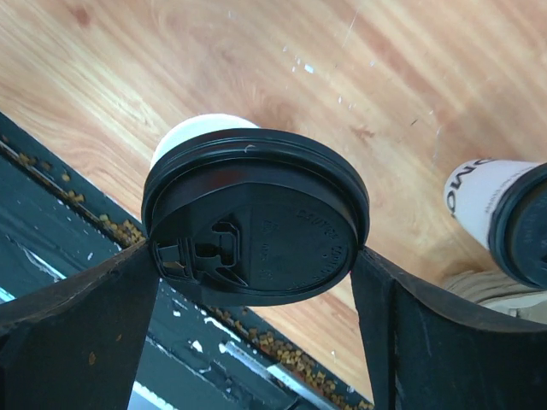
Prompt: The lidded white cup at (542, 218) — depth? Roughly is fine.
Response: 231 millimetres

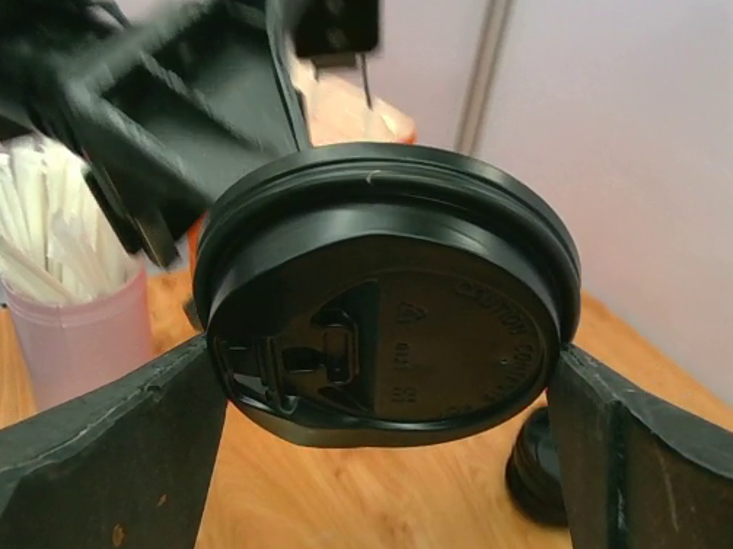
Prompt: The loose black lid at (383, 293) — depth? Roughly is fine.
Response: 117 millimetres

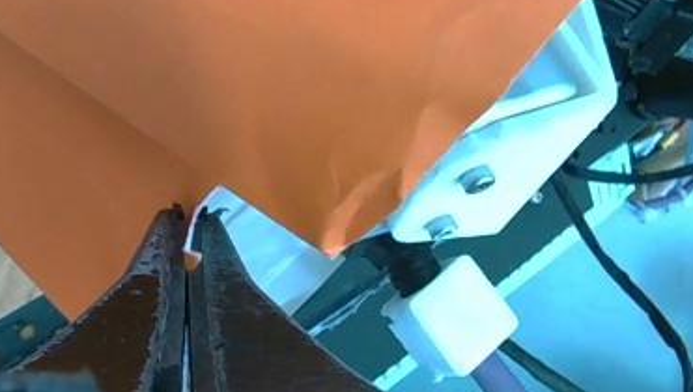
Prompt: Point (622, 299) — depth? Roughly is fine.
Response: 636 millimetres

